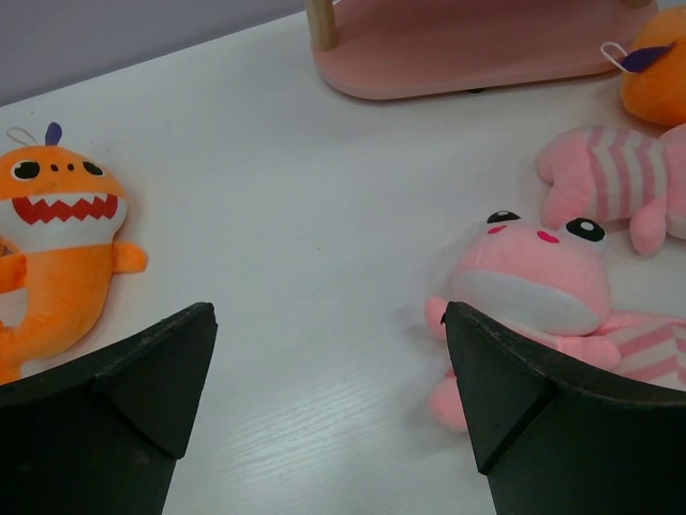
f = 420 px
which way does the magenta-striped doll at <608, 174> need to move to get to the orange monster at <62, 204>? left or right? Left
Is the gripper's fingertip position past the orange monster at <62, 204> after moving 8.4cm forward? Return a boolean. False
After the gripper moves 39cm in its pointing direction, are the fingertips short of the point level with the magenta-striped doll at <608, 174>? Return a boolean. False
